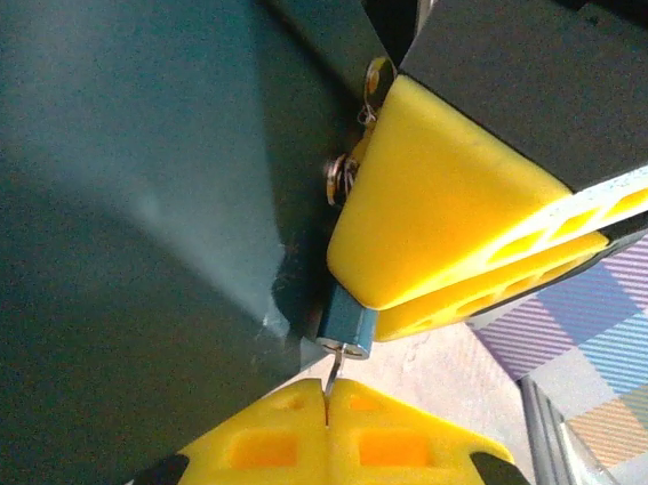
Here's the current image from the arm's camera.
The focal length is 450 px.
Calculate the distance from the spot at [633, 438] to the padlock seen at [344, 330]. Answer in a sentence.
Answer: The spot at [633, 438] and the padlock seen at [344, 330] are 70.2 cm apart.
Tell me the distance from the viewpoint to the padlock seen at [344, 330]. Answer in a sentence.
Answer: In this image, the depth of the padlock seen at [344, 330] is roughly 8.8 cm.
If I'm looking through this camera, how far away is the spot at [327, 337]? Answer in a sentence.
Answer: The spot at [327, 337] appears at a camera distance of 8.7 cm.
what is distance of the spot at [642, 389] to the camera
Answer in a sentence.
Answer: The spot at [642, 389] appears at a camera distance of 58.0 cm.
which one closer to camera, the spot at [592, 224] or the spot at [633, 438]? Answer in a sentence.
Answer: Of the spot at [633, 438] and the spot at [592, 224], the one nearer the lens is the spot at [592, 224].
